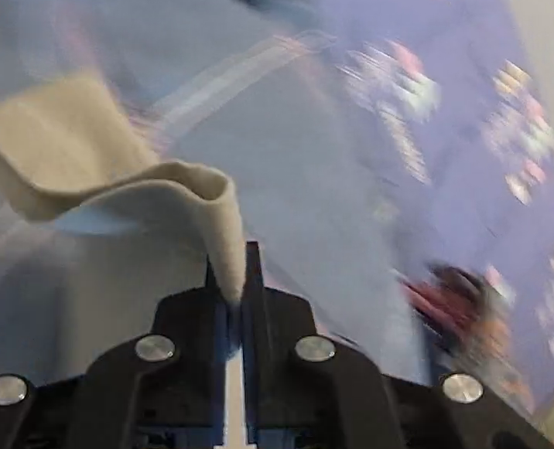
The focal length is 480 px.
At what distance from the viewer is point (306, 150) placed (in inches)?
21.00

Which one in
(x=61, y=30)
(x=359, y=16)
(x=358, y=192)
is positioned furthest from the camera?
(x=359, y=16)

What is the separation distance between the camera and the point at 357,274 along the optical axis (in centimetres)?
48.9

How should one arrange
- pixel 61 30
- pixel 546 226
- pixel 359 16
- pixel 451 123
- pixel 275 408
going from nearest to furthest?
pixel 275 408, pixel 61 30, pixel 359 16, pixel 451 123, pixel 546 226

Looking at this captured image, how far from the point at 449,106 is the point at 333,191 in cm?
66.0

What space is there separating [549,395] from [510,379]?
3.458ft

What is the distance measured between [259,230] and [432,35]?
849 millimetres

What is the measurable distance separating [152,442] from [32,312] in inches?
6.72

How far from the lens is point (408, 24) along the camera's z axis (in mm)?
984

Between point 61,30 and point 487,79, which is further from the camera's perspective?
point 487,79

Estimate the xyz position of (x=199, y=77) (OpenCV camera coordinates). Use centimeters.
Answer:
(-7.5, -14.2, 44.1)

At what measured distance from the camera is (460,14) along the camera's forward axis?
1.06 meters

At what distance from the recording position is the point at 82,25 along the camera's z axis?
315mm

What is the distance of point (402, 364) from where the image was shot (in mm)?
506

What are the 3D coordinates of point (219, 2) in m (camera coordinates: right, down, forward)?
(-0.068, -0.269, 0.532)

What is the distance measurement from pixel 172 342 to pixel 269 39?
572mm

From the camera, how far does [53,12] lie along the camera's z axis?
0.28 metres

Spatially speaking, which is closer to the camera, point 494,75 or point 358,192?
point 358,192

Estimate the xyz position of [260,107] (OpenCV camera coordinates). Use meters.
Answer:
(-0.017, -0.125, 0.500)

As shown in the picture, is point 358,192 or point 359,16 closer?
point 358,192

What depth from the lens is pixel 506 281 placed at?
1.16 m

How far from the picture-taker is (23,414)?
0.215ft

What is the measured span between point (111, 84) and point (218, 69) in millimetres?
164
